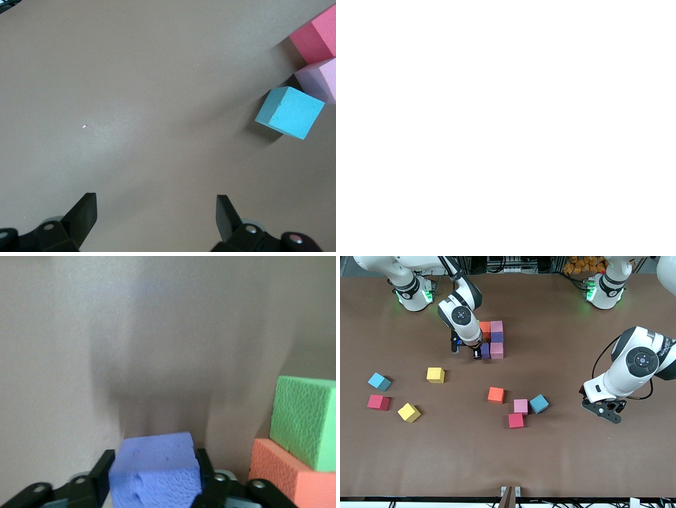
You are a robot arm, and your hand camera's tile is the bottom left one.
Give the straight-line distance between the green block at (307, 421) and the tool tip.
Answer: 11.8 cm
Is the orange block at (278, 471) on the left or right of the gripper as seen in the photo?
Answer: right
